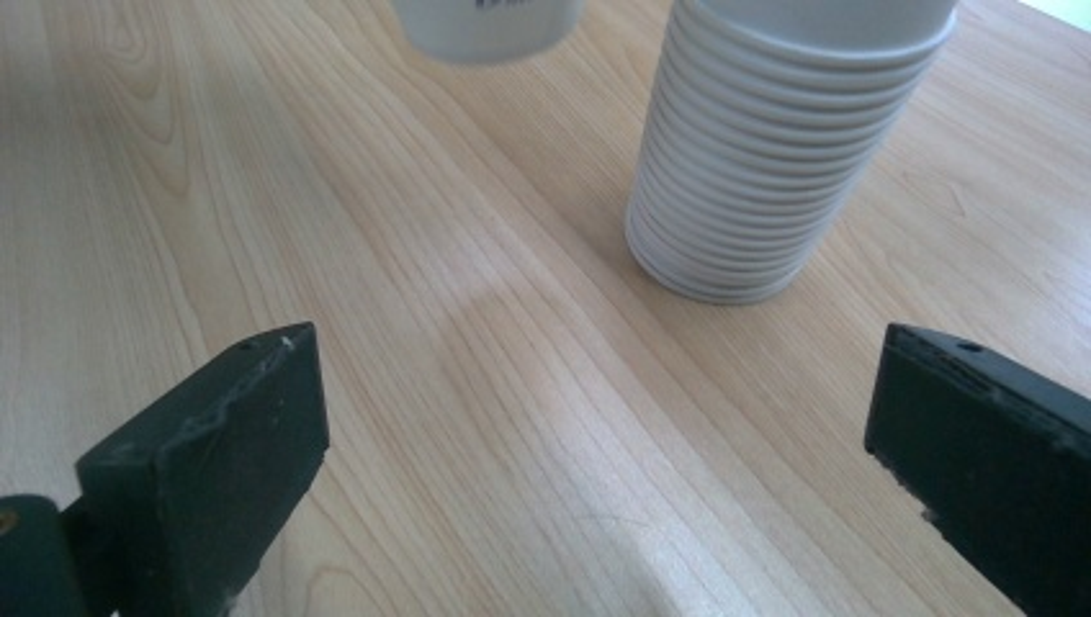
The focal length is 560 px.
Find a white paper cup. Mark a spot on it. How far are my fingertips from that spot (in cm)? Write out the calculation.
Where the fingertips would meet: at (588, 340), depth: about 11.2 cm
White paper cup: at (464, 32), depth: about 14.2 cm
Forward = object depth - fingertip depth = 14.2 - 11.2 = 3.0 cm
Right of the fingertips: about -2.9 cm
Down from the fingertips: about -7.7 cm
Distance = sqrt(forward^2 + right^2 + down^2) = sqrt(3.0^2 + (-2.9)^2 + (-7.7)^2) = 8.8 cm
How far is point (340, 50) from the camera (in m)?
0.303
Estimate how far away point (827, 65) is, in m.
0.133
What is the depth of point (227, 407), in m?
0.064
